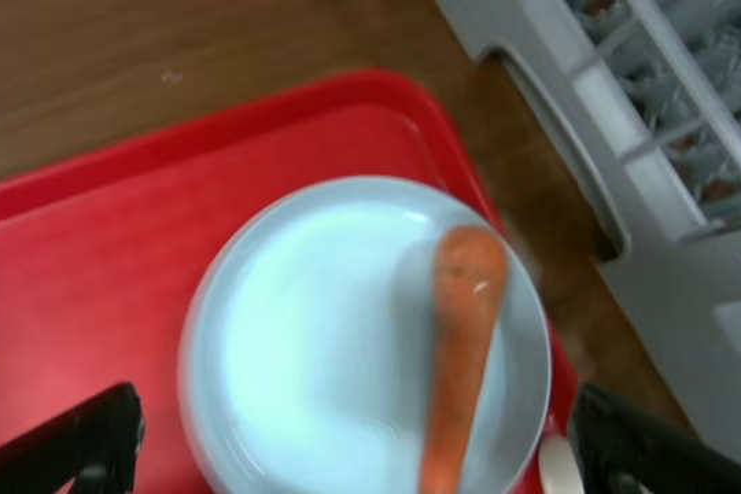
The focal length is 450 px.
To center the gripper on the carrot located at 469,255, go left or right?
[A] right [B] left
A
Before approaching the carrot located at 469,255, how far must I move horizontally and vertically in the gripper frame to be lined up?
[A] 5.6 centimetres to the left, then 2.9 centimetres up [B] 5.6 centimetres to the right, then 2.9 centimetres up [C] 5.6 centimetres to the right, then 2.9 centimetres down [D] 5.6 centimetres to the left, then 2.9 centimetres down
C
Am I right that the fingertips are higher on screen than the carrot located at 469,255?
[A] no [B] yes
A
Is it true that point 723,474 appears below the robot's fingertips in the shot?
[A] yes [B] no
A
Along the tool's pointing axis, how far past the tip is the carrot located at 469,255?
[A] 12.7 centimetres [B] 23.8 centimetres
A
